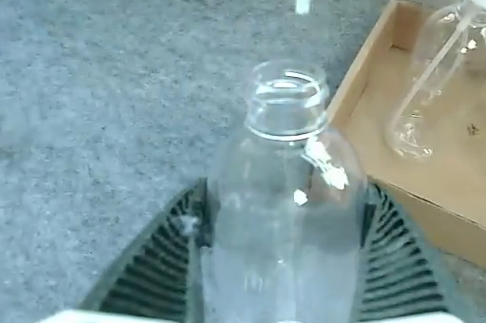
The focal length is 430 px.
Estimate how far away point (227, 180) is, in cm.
11.3
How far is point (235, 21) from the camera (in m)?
0.343
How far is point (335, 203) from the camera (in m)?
0.111
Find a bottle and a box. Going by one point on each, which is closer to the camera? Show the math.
Bottle: pixel (286, 198), depth: about 10.9 cm
Box: pixel (432, 211), depth: about 20.5 cm
Comparison: 10.9 < 20.5
Closer to the camera: bottle
